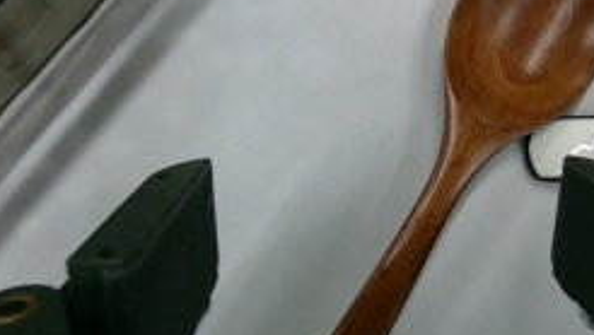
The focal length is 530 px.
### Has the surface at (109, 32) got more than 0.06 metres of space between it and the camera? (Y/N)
Y

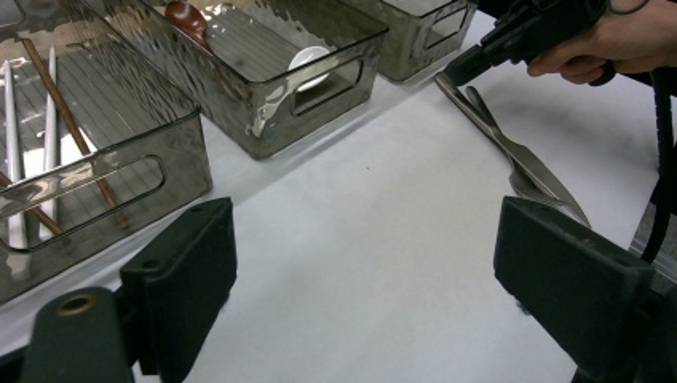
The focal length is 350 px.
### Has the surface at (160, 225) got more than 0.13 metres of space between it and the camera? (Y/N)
Y

